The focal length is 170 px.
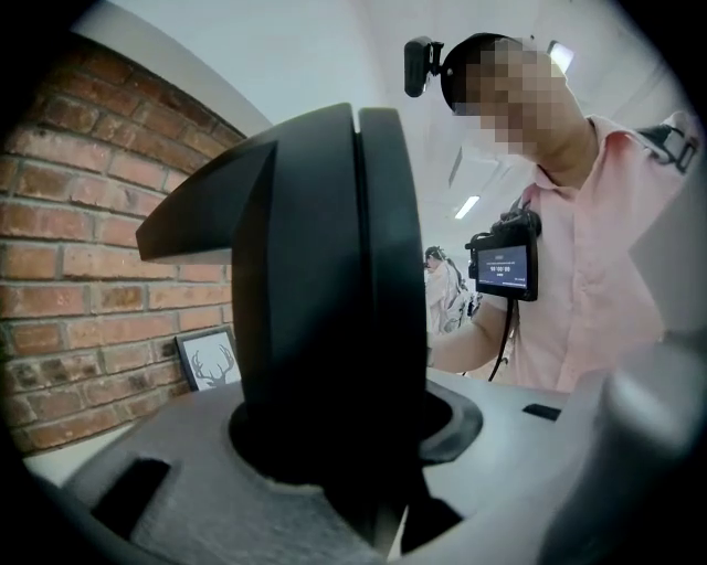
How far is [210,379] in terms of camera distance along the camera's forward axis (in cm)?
28.1

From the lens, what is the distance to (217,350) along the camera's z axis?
1.080ft

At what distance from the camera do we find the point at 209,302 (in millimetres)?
336

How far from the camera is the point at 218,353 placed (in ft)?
1.075

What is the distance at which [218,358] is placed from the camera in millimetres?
323

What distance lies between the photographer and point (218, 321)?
0.363m

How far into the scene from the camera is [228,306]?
1.286ft

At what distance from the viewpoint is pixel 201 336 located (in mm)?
307

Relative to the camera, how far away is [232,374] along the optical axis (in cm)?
33.8
